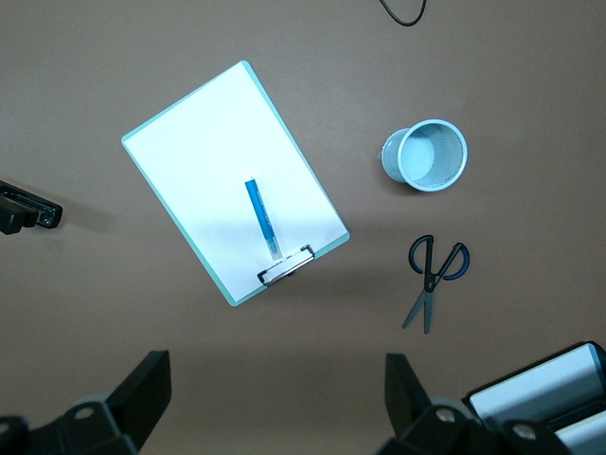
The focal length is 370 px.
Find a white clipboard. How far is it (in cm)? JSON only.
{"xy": [223, 136], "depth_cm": 54.5}
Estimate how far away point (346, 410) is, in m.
0.62
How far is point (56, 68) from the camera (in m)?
0.53
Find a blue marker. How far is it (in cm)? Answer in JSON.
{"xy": [251, 185], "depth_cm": 54.3}
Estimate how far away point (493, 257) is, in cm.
58.5
